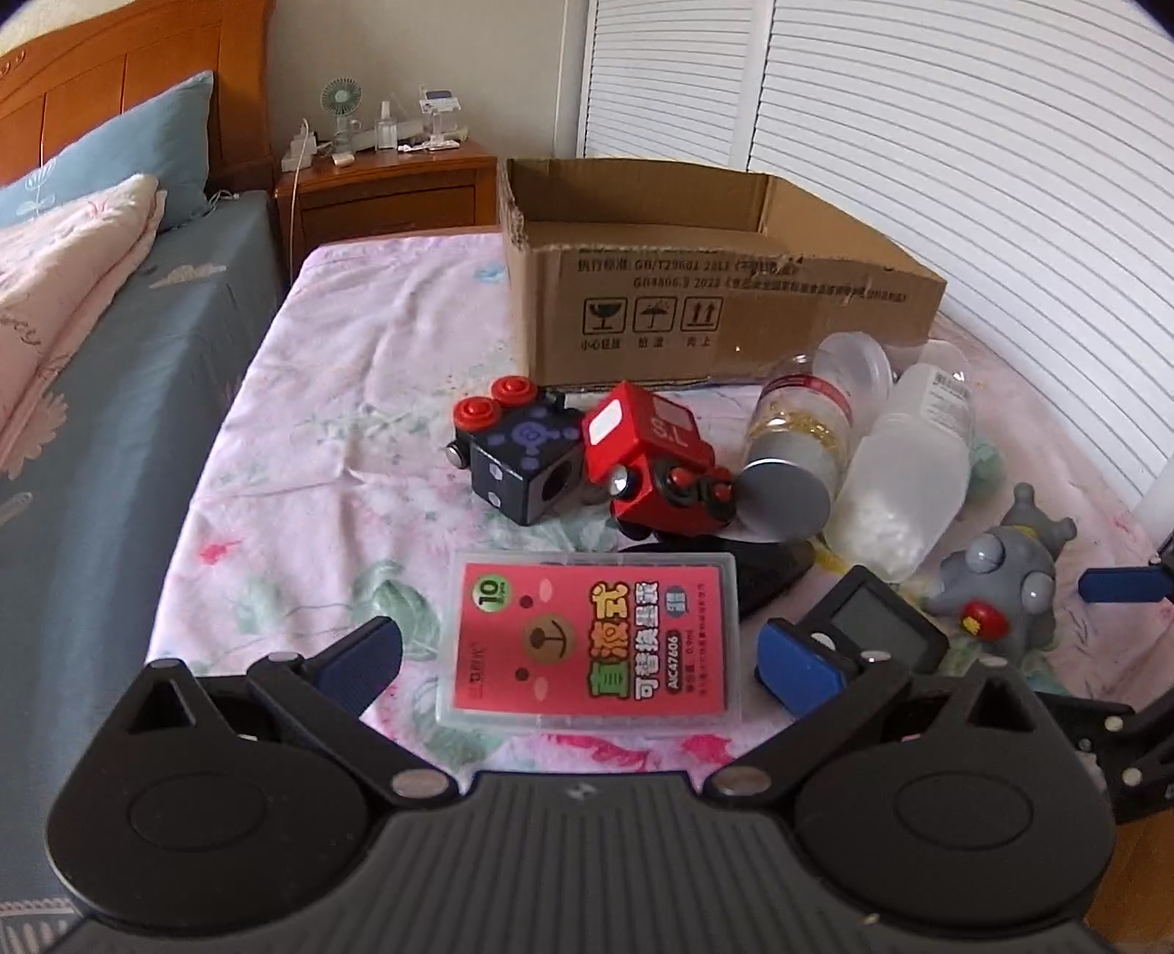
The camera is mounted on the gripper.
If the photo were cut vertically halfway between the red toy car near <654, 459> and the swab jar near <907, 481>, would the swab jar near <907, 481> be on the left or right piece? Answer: Right.
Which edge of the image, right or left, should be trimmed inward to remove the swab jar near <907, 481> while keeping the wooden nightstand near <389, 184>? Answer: Right.
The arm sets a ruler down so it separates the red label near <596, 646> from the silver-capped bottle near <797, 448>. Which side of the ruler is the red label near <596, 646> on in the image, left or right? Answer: Left.
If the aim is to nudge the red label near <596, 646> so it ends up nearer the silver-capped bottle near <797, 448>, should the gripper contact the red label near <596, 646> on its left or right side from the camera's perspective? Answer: Left.
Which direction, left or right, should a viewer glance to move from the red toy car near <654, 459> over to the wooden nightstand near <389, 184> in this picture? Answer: Left.
